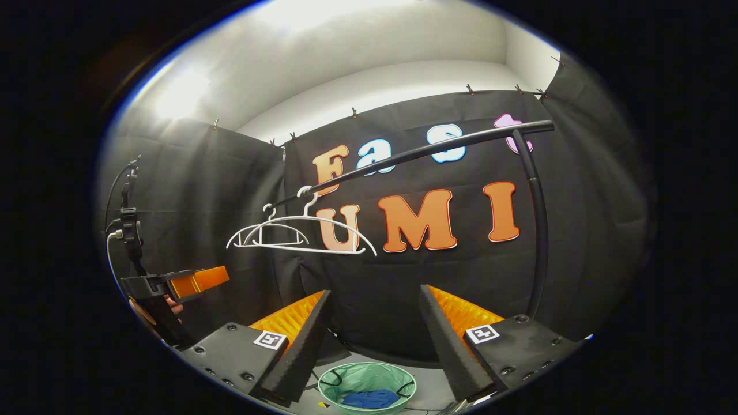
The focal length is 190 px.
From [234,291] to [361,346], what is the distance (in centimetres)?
90.6

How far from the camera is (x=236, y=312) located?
711 millimetres

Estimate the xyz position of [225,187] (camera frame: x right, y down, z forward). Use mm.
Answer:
(-914, -180, 876)

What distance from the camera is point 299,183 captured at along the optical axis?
4.029 ft

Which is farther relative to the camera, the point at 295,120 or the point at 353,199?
the point at 295,120

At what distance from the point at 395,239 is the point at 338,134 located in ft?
2.870

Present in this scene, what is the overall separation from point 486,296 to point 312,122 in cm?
200.5

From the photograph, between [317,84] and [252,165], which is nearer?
[252,165]

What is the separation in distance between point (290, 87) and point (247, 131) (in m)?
1.204

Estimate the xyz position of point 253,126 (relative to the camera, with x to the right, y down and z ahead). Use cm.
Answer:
(-182.6, -151.5, 212.9)

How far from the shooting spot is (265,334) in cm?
6.9

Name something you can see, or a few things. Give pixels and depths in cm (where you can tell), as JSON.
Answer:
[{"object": "green hamper", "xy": [345, 377]}, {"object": "black rack post", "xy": [541, 231]}, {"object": "black rail", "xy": [426, 151], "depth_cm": 30.7}]

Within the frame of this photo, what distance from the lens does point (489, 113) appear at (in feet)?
2.406

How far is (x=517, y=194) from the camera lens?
25.99 inches

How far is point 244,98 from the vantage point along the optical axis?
150.9cm

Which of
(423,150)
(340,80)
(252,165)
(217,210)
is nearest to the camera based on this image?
(423,150)

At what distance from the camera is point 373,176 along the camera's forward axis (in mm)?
984

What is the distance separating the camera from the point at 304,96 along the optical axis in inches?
66.48
